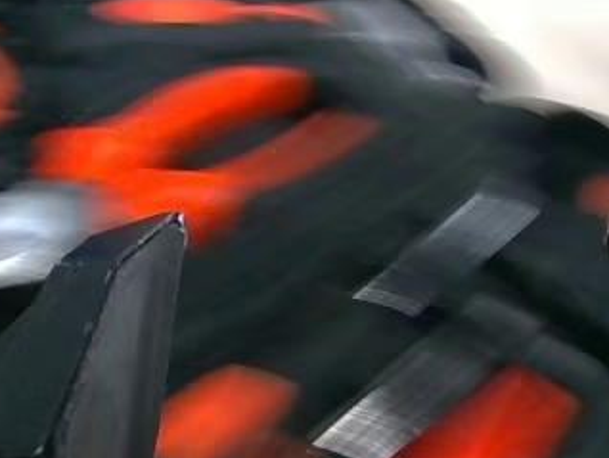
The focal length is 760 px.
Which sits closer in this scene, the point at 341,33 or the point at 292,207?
the point at 292,207

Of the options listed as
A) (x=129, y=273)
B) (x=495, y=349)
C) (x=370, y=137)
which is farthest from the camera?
(x=370, y=137)

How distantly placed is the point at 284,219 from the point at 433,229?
4.2 cm

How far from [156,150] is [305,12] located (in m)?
0.105

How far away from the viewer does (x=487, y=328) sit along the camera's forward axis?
0.182 meters

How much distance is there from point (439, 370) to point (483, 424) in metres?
0.016

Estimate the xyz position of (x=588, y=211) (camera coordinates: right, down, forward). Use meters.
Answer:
(0.089, -0.005, 0.232)

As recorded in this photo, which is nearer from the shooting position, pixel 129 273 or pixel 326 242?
pixel 129 273

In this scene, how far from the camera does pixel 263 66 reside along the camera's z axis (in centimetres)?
24.1

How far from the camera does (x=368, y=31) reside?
0.281 meters

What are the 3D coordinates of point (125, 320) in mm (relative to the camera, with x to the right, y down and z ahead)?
(-18, 9, 78)

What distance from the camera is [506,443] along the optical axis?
0.156 meters

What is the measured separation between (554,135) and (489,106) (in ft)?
0.084

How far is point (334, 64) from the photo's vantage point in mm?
256

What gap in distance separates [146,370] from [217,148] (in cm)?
13.2

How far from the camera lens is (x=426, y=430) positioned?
15.6 centimetres

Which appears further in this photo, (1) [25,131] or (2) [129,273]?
(1) [25,131]

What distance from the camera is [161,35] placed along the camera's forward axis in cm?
24.0

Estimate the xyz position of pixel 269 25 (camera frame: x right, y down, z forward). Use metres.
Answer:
(-0.012, -0.071, 0.262)

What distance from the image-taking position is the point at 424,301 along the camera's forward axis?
0.184 meters

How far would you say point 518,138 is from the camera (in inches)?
10.06

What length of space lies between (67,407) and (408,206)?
0.511 ft

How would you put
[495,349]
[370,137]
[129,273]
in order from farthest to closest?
1. [370,137]
2. [495,349]
3. [129,273]
